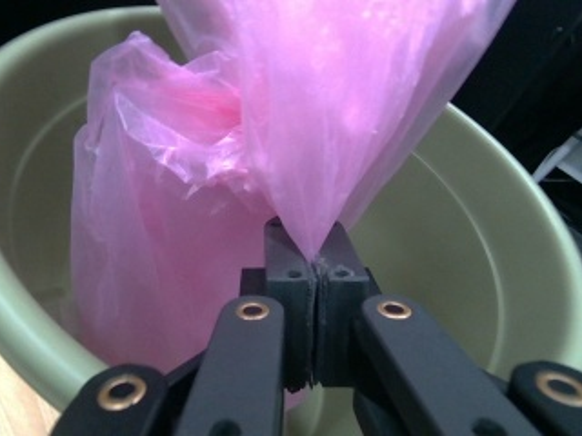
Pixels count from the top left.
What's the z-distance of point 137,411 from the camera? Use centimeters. Roughly 5.0 centimeters.
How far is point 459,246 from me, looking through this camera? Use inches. I'd estimate 7.8 inches.
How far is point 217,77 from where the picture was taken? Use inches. I'd estimate 4.4 inches.
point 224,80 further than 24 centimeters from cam no
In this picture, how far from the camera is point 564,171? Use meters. Approximately 1.773 meters.
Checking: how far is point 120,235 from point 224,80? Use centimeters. roughly 5.7 centimeters
